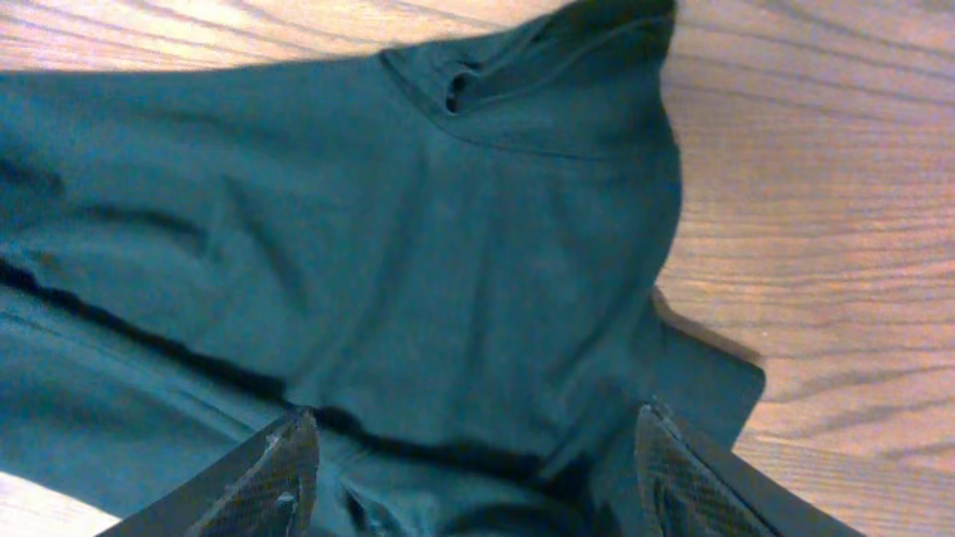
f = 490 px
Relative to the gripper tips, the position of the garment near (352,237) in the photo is higher.
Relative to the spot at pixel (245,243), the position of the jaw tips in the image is lower.
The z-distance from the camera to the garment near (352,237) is 30.6 cm.
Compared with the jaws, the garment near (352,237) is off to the left.
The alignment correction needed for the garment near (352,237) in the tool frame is 7.7 cm to the left and 3.9 cm down.
